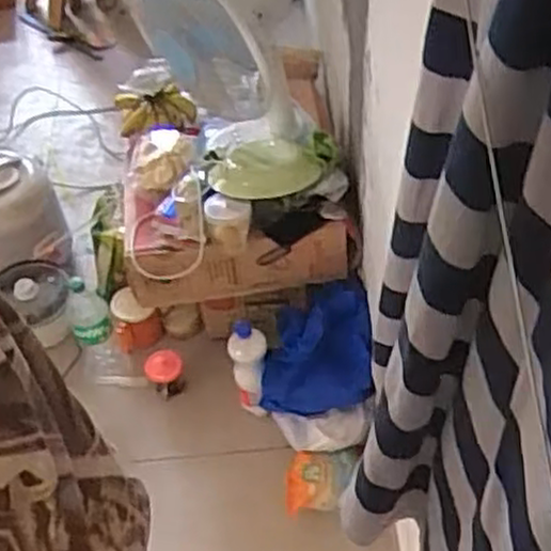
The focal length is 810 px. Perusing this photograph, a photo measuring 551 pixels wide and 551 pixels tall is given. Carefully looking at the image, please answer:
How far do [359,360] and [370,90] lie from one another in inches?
19.99

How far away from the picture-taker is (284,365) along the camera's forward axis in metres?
1.577

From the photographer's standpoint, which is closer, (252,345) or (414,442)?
(414,442)

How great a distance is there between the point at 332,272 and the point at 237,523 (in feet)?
1.724

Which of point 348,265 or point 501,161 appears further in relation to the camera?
point 348,265

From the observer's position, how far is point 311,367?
1559 mm

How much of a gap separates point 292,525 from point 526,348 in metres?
1.244

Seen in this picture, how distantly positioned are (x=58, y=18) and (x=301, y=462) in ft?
5.395

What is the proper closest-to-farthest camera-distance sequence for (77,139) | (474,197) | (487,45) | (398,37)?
1. (487,45)
2. (474,197)
3. (398,37)
4. (77,139)

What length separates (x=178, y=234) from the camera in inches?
58.93

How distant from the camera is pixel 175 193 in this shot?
4.959 feet

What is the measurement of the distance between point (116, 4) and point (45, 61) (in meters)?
0.337

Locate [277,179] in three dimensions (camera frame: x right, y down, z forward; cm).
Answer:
(0.5, -17.5, 149.6)

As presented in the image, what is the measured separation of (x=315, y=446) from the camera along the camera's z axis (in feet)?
4.990

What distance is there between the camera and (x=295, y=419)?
1.543m

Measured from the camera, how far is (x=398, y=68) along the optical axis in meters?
1.266

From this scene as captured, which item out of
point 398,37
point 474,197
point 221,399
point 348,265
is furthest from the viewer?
point 221,399

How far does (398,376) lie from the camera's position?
0.528 m

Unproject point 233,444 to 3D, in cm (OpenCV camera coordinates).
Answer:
(-8.5, 34.9, 166.4)

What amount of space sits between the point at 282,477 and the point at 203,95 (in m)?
0.761

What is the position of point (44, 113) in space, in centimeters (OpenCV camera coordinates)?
(-65.9, -46.2, 239.9)

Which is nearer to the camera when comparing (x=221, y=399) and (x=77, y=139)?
(x=221, y=399)

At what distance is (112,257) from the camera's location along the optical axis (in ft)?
6.089
